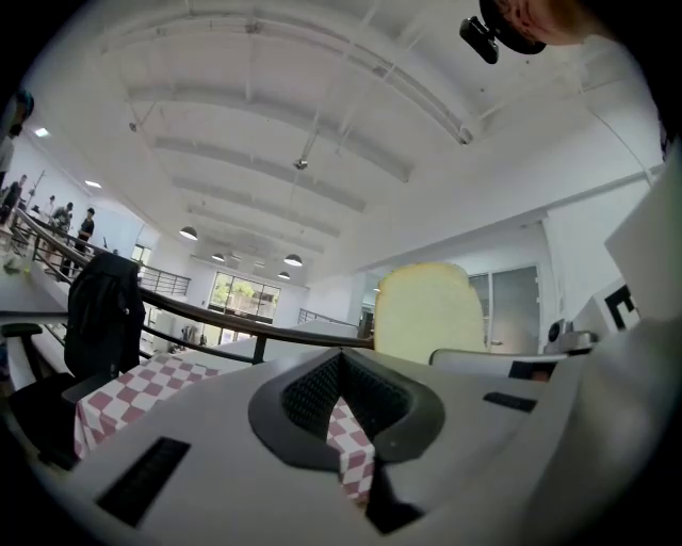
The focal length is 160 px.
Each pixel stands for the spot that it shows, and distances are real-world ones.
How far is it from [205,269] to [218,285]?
0.967 meters

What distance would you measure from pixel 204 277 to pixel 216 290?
820 millimetres

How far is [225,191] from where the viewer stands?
3.430 m

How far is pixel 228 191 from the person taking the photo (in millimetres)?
3463

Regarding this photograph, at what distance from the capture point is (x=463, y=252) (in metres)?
2.517

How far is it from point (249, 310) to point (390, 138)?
6.541m

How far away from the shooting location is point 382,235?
266.6 cm

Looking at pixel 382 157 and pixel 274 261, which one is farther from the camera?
pixel 274 261

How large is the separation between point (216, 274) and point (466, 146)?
25.708 feet

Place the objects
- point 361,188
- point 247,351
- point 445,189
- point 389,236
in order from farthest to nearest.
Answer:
point 361,188 → point 389,236 → point 247,351 → point 445,189

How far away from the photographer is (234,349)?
71.28 inches

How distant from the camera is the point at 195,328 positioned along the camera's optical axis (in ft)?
16.236

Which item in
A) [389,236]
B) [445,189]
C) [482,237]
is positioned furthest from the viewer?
[389,236]

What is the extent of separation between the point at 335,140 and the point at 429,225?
5.550 ft

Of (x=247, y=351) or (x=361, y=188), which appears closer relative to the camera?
(x=247, y=351)

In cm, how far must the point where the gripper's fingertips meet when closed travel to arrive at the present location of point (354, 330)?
262.8

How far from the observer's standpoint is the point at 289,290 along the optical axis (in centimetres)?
599.8

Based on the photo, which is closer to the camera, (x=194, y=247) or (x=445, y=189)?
(x=445, y=189)

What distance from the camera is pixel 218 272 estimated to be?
556.4 centimetres

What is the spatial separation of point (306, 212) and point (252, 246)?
10.088 ft

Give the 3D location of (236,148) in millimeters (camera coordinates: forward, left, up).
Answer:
(2236, 1921, 2286)

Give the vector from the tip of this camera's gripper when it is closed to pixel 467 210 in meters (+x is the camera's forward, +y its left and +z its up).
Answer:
(1.208, -1.283, 0.674)

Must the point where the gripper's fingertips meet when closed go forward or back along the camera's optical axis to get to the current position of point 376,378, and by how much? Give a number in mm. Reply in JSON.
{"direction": "back", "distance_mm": 41}

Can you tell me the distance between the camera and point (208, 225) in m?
4.648

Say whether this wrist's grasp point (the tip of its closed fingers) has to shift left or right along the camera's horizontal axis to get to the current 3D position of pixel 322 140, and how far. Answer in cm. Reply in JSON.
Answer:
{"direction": "left", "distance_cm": 26.9}

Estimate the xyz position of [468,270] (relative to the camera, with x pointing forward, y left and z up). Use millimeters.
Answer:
(2771, -2626, 30)

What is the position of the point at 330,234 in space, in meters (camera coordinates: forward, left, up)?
(4.448, 0.249, 1.066)
